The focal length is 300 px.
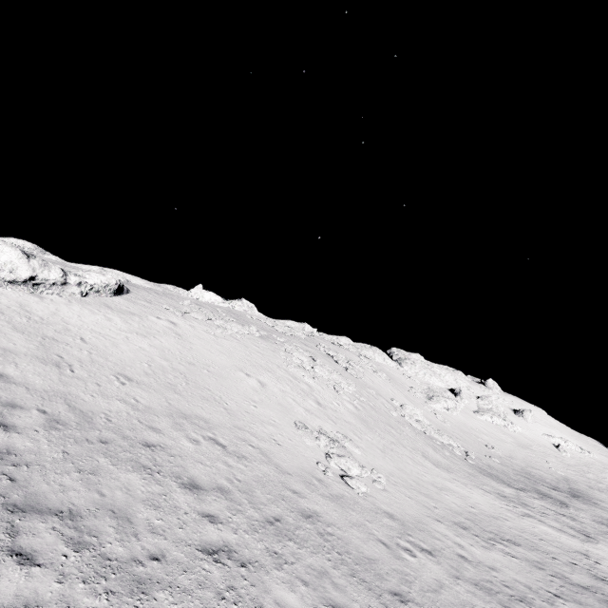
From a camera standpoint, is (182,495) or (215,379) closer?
(182,495)

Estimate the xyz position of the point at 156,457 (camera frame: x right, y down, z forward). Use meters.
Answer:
(-4.72, 4.90, 9.71)

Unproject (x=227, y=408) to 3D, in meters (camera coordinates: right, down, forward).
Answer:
(-3.91, 5.36, 15.53)

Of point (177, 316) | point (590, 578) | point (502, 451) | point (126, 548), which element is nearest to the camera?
point (126, 548)

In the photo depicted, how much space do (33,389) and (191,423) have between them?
18.0 feet

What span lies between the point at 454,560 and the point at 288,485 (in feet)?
23.7

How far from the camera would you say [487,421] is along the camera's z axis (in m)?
58.7

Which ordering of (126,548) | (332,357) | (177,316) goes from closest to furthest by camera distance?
(126,548), (177,316), (332,357)

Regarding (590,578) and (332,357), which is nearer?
(590,578)

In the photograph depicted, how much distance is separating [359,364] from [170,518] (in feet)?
125

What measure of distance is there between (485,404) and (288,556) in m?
73.4

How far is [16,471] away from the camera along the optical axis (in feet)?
22.7

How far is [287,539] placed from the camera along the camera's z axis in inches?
353

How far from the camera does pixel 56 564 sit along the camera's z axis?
5406 mm

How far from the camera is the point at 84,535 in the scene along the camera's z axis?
6.20 metres

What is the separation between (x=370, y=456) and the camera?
60.5ft

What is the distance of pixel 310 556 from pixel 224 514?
2.73 meters

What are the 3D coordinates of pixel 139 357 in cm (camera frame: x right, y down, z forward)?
(-894, 291, 1648)

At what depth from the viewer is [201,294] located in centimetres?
4122

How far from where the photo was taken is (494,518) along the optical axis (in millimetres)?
18188

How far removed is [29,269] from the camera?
58.4ft

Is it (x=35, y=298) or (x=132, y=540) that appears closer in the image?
(x=132, y=540)

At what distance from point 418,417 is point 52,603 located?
114 feet
